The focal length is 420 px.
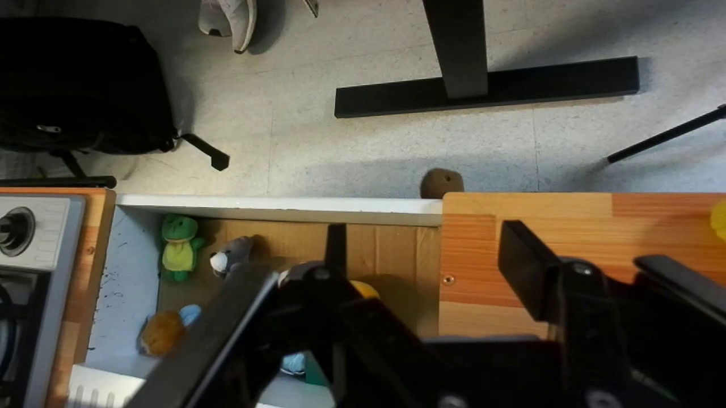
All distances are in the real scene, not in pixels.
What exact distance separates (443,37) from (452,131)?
0.276 meters

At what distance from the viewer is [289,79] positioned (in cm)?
106.3

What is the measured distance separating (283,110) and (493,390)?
3.375 ft

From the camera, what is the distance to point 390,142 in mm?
944

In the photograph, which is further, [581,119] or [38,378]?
[581,119]

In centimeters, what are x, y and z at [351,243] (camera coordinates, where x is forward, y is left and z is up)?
(41.7, 1.0, -4.0)

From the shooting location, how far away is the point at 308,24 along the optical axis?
108.6cm

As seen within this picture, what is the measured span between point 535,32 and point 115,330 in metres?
0.944

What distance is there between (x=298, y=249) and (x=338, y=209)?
0.108 meters

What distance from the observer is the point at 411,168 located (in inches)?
36.06

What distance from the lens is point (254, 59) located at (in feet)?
3.651

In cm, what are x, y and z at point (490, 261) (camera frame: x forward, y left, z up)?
(29.0, -8.9, -4.0)

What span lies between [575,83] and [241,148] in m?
0.778

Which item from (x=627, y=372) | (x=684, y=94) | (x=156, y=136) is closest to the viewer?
(x=627, y=372)

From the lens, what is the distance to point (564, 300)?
100mm

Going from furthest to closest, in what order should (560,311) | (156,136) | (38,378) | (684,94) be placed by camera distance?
(156,136) → (684,94) → (38,378) → (560,311)

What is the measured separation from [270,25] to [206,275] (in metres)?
0.872

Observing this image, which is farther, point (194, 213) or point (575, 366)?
point (194, 213)

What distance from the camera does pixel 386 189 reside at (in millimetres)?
921

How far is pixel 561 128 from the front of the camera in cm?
84.7

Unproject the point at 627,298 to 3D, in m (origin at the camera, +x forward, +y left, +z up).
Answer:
(0.117, -0.075, -0.027)

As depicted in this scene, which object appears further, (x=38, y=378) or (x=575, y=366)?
(x=38, y=378)

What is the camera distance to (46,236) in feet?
1.312
